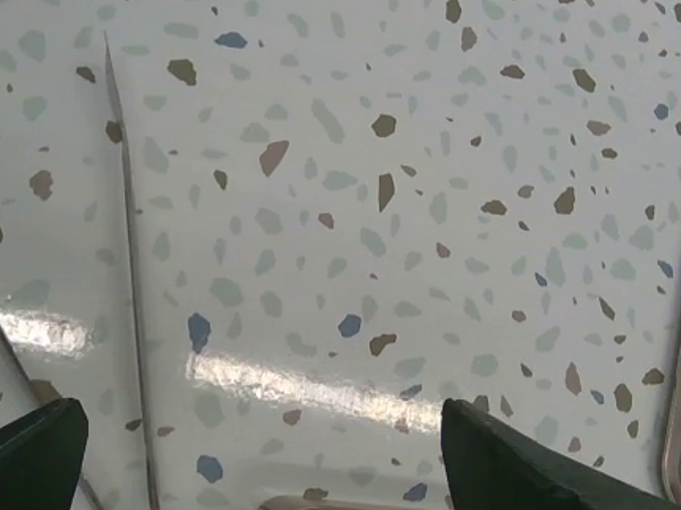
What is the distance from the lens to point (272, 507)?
296mm

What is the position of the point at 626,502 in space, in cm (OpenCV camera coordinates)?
(3.9, 3.4, 8.4)

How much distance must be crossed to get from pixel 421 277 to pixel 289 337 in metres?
0.094

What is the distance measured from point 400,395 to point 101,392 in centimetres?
16.8

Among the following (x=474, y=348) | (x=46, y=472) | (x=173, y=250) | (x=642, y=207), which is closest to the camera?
(x=46, y=472)

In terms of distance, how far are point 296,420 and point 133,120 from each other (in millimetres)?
194

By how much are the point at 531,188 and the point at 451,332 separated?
0.123m

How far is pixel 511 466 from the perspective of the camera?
101mm

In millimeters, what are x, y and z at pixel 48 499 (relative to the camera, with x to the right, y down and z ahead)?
(-59, 49, 116)

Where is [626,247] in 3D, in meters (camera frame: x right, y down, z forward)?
(0.201, -0.005, 0.450)

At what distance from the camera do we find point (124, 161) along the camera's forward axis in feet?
1.126

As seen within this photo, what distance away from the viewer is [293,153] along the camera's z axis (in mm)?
381

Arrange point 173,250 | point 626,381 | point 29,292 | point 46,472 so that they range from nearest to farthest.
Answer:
point 46,472, point 29,292, point 173,250, point 626,381

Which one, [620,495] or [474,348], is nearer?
[620,495]

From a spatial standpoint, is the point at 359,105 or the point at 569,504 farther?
the point at 359,105

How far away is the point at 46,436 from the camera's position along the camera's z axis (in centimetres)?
11.7

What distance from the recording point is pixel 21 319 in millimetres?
301

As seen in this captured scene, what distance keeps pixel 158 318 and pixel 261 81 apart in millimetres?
161

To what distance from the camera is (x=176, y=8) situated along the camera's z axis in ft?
1.250

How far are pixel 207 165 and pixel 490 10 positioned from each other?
247 mm

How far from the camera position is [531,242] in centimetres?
42.3

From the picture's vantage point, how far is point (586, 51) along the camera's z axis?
489 mm

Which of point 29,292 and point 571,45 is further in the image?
point 571,45
